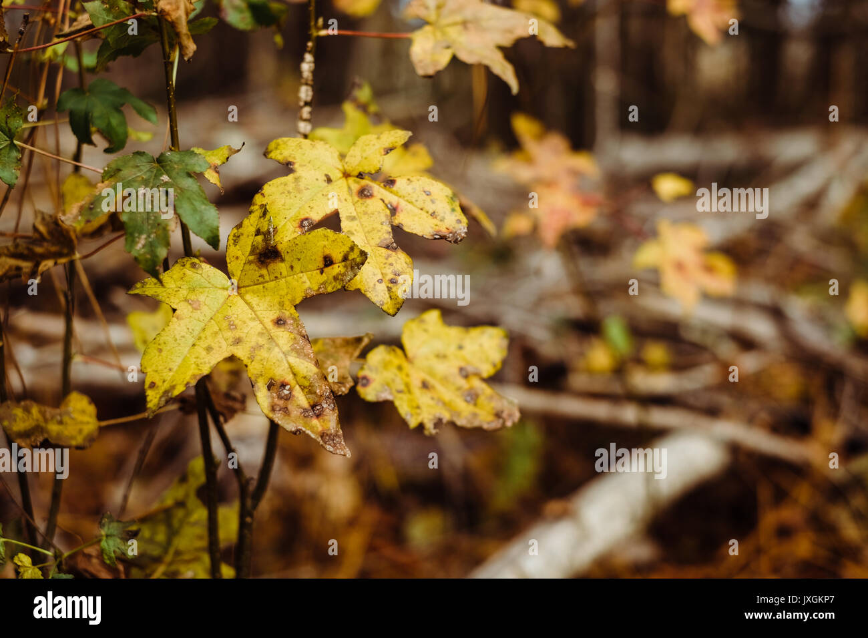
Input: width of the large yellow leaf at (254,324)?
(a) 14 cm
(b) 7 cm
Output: (a)
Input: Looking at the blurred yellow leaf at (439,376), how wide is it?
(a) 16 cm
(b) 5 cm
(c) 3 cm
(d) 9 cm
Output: (d)
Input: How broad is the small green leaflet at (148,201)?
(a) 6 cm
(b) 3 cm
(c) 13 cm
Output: (a)
